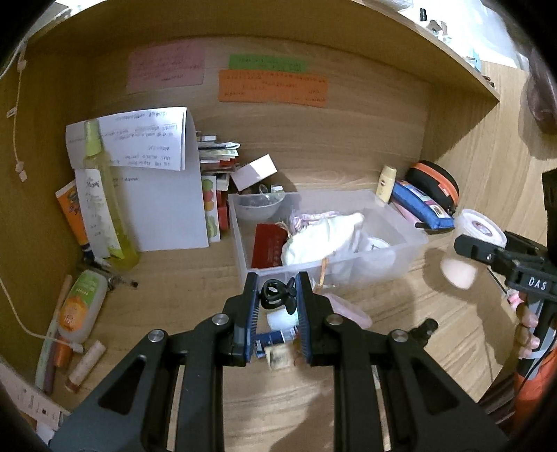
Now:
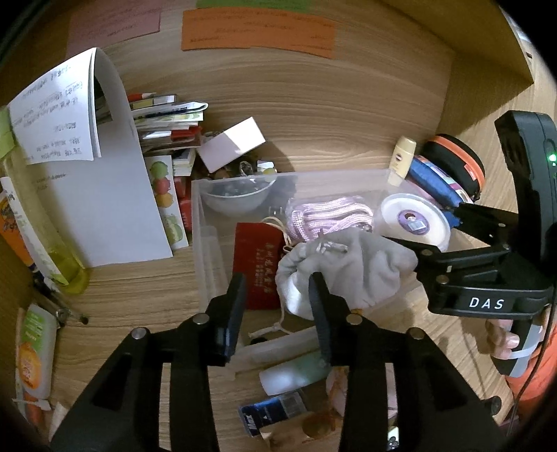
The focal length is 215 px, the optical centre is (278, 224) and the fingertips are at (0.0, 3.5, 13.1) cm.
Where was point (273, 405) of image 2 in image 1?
[275, 335]
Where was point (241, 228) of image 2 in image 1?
[259, 228]
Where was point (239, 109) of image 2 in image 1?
[257, 147]
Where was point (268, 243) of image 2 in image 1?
[277, 237]
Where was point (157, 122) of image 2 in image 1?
[207, 153]
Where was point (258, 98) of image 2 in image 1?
[270, 138]
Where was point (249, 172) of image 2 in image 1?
[265, 192]
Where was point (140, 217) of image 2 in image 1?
[190, 215]
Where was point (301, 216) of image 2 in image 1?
[300, 221]
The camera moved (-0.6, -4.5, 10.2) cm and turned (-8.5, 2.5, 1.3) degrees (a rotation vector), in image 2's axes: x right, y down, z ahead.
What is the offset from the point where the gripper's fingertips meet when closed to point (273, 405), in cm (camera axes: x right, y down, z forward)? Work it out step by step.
In image 1: (275, 335)
Lens distortion: too large to triangulate
Estimated depth ~ 11.2 cm
Right of the camera ~ -0.4 cm
Down from the camera ~ 12.9 cm
From the fingertips = (right, down, depth) - fingertips = (-0.4, 12.9, 11.2) - (0.0, 3.5, 13.1) = (-0.4, 9.4, -1.9) cm
Between the fingers? no
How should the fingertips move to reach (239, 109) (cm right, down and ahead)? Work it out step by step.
In image 1: (257, 147)
Lens distortion: too large to triangulate
Estimated depth ~ 25.5 cm
Right of the camera ~ -5.1 cm
Down from the camera ~ -15.4 cm
From the fingertips = (right, down, depth) - fingertips = (-5.1, -15.4, 25.5) - (0.0, 3.5, 13.1) = (-5.1, -18.9, 12.4) cm
Between the fingers? no
